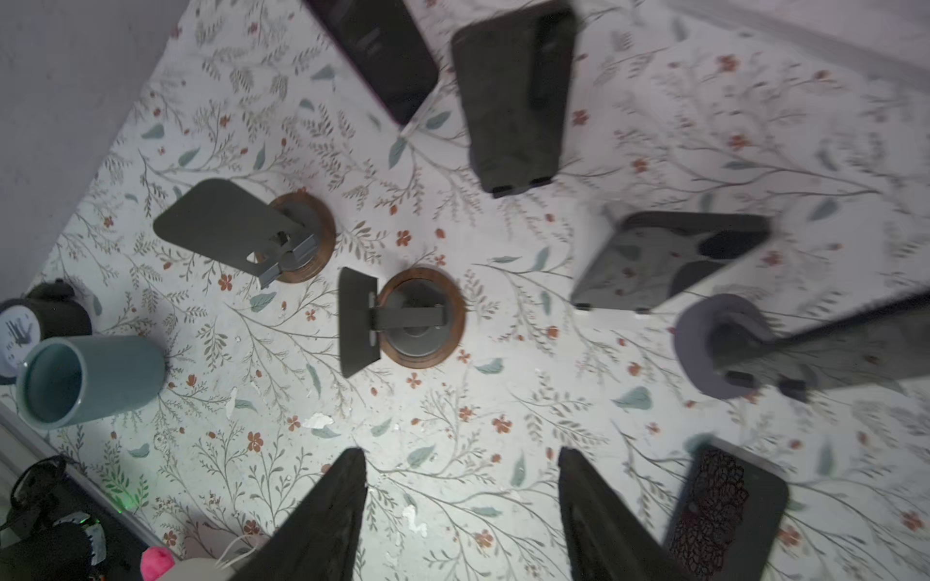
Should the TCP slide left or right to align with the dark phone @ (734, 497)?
right
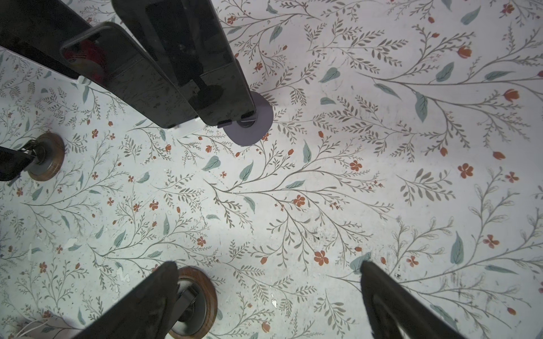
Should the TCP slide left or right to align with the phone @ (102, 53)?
left
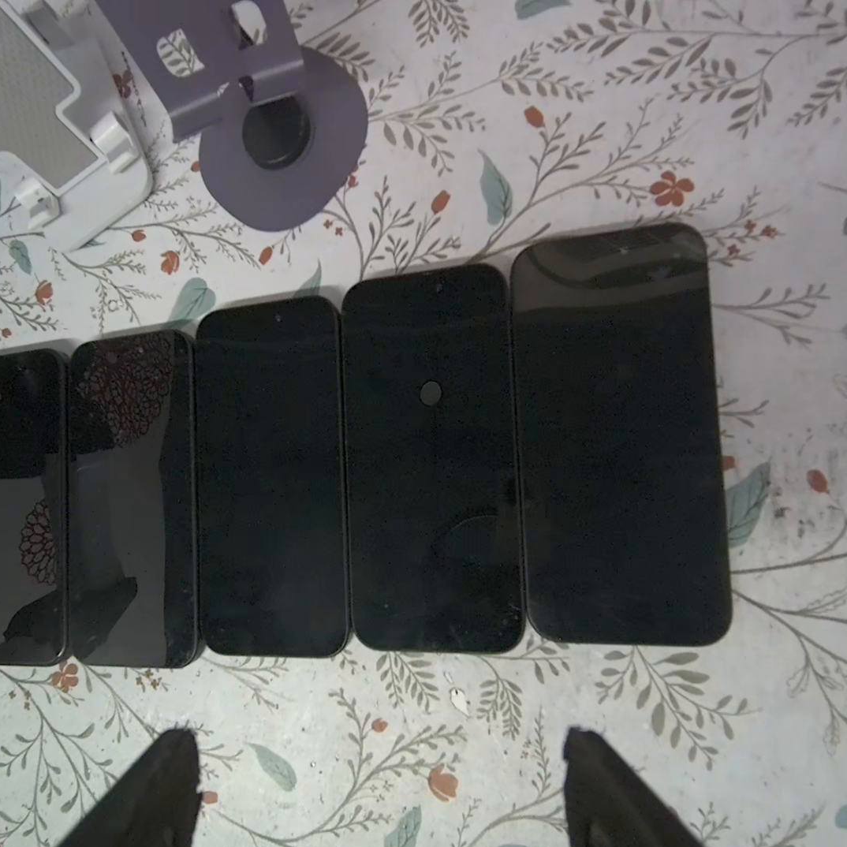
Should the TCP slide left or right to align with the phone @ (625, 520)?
right
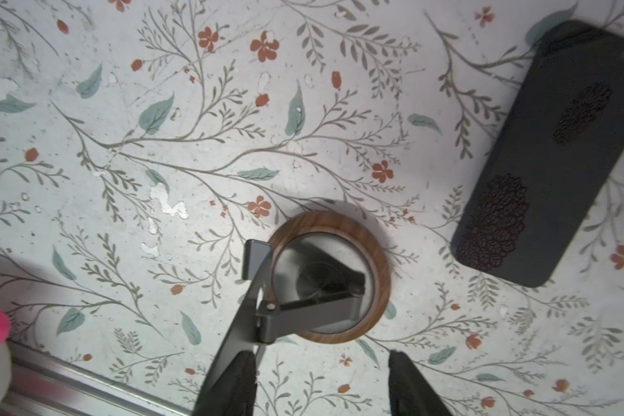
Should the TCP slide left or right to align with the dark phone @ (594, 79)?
right
